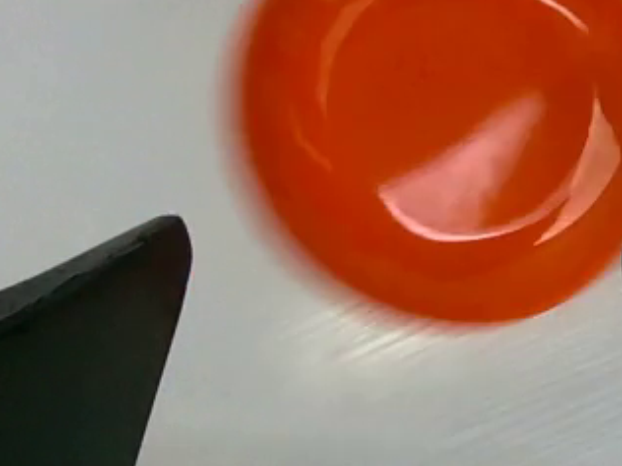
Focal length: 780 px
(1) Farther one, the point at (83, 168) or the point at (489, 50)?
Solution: the point at (83, 168)
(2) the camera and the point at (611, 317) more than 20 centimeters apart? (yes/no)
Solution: yes
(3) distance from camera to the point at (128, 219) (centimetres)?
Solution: around 36.6 centimeters
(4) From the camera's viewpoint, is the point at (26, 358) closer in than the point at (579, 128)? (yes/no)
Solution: yes
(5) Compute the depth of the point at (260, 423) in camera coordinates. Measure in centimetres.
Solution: around 34.4 centimeters
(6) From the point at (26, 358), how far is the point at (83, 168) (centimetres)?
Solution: around 28.9 centimeters
